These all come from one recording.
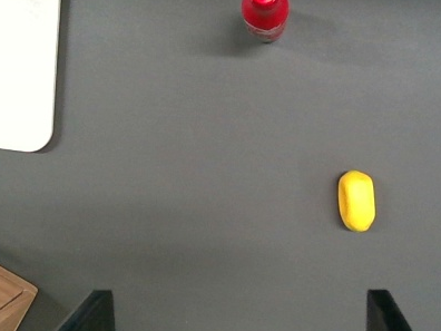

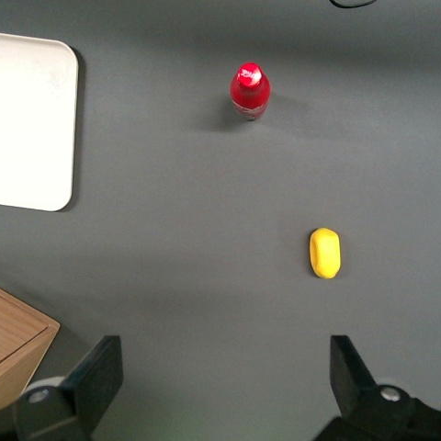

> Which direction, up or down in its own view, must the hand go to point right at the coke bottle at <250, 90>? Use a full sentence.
In the camera picture, the jaws need to travel toward the coke bottle at <250, 90> by going up.
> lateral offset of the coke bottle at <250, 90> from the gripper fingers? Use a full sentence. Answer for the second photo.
I need to move sideways to line up with the coke bottle at <250, 90>, and the move is 15 mm to the right.
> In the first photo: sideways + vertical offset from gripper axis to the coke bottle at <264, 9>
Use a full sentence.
The in-plane displacement between the gripper axis and the coke bottle at <264, 9> amounts to 10 mm to the right and 153 mm up.
